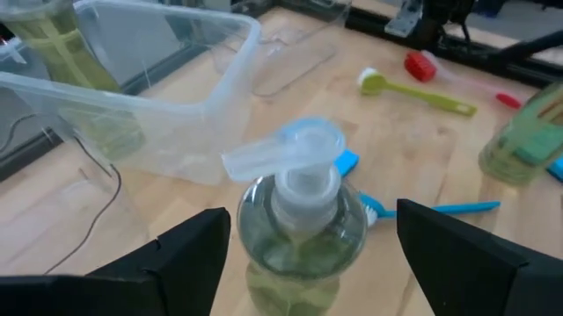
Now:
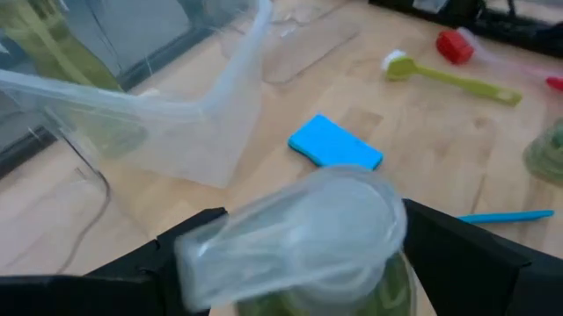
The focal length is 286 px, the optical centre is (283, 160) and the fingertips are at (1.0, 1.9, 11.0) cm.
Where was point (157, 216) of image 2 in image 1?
[157, 211]
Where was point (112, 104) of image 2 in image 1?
[117, 104]
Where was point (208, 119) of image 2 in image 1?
[206, 120]
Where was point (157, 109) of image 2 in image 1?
[162, 108]
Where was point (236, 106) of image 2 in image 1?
[229, 112]
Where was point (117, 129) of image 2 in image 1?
[117, 133]
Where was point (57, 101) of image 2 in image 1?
[66, 103]
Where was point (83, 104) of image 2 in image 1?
[89, 105]
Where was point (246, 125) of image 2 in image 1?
[237, 130]
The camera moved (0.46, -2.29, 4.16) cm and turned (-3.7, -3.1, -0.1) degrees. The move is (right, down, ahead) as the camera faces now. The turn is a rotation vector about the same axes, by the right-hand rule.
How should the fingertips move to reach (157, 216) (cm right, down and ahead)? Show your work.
In image 1: (157, 211)
Lens distortion: small
Corrected for the turn = (157, 211) rotated by (3.7, 3.1, 0.1) degrees = (176, 191)
Disparity in y = 191 - 216 = -25 px
Pixels from centre = 191 - 160 = 31 px
Depth = (focal length · move down - pixels from centre · move ahead) / disparity = (286 · (-2.29) - 31 · 4.16) / (-25) = (-654.94 - 128.96) / (-25) = -783.9 / (-25) = 31.4 cm
Right of the camera = (x - centre x) · depth / focal length = (157 - 283) · 31.4 / 286 = -13.8 cm
Down from the camera = (y - centre y) · depth / focal length = (216 - 160) · 31.4 / 286 = 6.1 cm
From the fingertips = (right, down, depth) - fingertips = (-13.8, 6.1, 31.4) - (1.0, 1.9, 11.0) = (-14.8, 4.2, 20.4) cm
Between the fingers? no
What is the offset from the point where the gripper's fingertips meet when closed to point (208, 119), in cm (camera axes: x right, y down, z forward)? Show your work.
In image 1: (206, 120)
Lens distortion: small
Corrected for the turn = (206, 120) rotated by (3.7, 3.1, 0.1) degrees = (222, 101)
Disparity in y = 101 - 119 = -18 px
Pixels from centre = 101 - 160 = -59 px
Depth = (focal length · move down - pixels from centre · move ahead) / disparity = (286 · (-2.29) - (-59) · 4.16) / (-18) = (-654.94 - (-245.44)) / (-18) = -409.5 / (-18) = 22.8 cm
Right of the camera = (x - centre x) · depth / focal length = (208 - 283) · 22.8 / 286 = -6.0 cm
Down from the camera = (y - centre y) · depth / focal length = (119 - 160) · 22.8 / 286 = -3.3 cm
From the fingertips = (right, down, depth) - fingertips = (-6.0, -3.3, 22.8) - (1.0, 1.9, 11.0) = (-7.0, -5.2, 11.8) cm
Between the fingers? no
